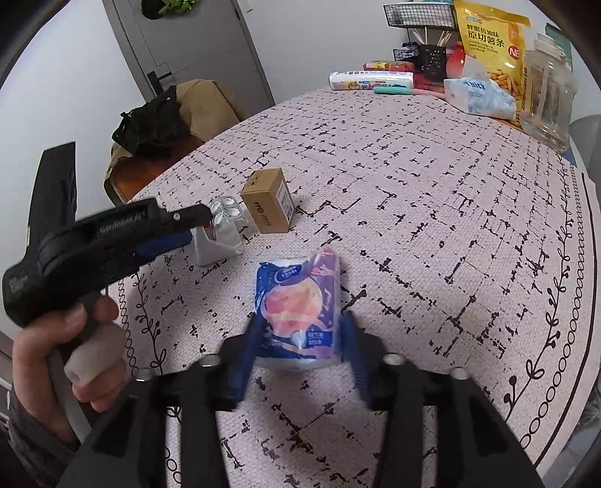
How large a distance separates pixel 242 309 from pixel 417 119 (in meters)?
0.350

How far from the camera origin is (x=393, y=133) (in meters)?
0.257

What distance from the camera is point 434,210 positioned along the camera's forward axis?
0.165 meters

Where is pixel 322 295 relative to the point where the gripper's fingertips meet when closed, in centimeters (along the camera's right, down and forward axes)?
(1.0, -1.7, -1.4)

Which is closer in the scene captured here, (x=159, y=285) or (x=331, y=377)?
(x=331, y=377)

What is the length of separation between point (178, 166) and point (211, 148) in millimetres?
79

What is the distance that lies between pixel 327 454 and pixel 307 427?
2.0cm

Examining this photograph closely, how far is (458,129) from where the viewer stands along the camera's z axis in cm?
23.9

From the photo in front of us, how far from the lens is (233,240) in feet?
0.626

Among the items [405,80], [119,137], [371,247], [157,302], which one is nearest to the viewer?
[371,247]

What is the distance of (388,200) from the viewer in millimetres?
184

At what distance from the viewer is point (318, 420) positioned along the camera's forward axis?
10.1 cm

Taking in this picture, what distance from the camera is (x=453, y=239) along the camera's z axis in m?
0.145

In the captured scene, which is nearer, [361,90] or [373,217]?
[373,217]

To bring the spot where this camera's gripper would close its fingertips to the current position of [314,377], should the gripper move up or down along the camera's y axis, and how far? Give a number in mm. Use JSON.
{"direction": "down", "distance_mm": 31}

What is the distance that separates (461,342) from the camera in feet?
0.341

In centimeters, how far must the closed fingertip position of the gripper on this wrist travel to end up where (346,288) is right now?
3.7

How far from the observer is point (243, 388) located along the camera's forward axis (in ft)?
0.228

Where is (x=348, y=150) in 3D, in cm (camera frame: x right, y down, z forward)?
(5.6, -12.6, 24.9)

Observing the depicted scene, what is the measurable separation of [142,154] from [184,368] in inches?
27.05

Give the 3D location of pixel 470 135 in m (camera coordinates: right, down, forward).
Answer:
(0.238, -0.172, 0.225)

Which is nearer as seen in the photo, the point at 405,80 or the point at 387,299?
the point at 387,299

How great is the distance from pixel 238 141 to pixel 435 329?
397 millimetres

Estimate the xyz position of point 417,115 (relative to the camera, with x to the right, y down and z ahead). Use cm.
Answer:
(18.6, -22.8, 28.4)

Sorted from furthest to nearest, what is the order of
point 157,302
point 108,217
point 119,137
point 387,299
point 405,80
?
1. point 119,137
2. point 405,80
3. point 157,302
4. point 387,299
5. point 108,217

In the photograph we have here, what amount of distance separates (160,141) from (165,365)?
678 millimetres

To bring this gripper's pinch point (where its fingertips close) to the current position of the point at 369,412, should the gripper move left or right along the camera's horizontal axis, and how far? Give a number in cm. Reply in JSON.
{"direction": "right", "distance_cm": 3.5}
